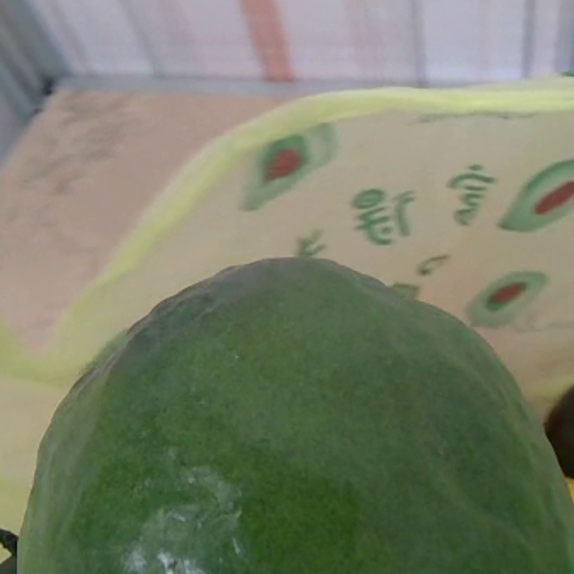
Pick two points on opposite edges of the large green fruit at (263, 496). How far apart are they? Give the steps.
True size ≈ 6.3 cm
Edges: (29, 496), (569, 496)
Size in the image = 569 - 29 = 540 px
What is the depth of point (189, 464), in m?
0.064
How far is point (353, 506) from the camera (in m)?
0.062
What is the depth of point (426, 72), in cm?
58.1
